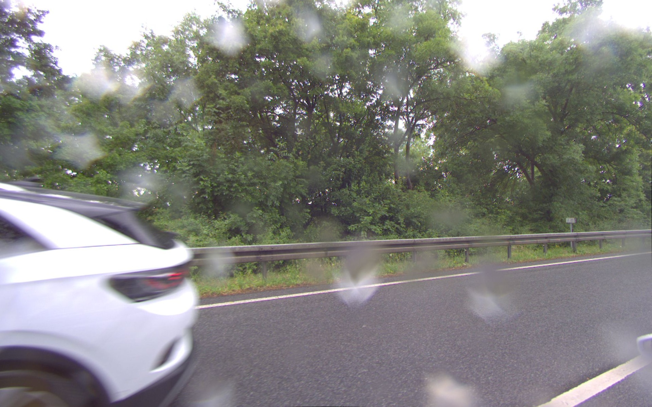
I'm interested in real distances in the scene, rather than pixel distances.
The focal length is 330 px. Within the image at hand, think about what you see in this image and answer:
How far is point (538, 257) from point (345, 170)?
6.59 meters

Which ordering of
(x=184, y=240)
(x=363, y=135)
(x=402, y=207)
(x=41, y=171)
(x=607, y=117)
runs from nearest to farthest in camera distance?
(x=184, y=240), (x=41, y=171), (x=402, y=207), (x=363, y=135), (x=607, y=117)

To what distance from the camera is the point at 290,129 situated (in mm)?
10925

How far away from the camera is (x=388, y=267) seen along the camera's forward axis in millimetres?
8018

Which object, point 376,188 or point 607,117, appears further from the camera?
point 607,117

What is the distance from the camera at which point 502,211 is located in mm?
15673

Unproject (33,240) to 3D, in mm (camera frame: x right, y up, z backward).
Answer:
(-1471, -167, -1668)

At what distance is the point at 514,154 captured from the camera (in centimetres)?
1856

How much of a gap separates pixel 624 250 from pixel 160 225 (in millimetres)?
15941

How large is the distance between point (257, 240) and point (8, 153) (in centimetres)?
1159

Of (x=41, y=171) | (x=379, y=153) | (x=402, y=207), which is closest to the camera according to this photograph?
(x=41, y=171)

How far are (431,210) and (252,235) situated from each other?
10.1m

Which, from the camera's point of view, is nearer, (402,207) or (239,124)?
(239,124)

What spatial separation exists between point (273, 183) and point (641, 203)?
26.5 metres

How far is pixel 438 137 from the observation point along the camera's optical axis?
19869mm

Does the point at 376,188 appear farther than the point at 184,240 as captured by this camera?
Yes

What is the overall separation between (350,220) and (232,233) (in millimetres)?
9367

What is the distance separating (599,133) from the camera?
1678 centimetres

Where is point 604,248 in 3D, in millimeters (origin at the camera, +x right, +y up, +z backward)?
(10563, -1559, -12791)

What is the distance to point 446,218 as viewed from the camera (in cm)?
1164

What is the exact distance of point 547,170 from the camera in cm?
1757

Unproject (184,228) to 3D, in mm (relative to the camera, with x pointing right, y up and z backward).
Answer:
(-879, -131, -2038)

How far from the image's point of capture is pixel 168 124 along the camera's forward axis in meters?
12.7
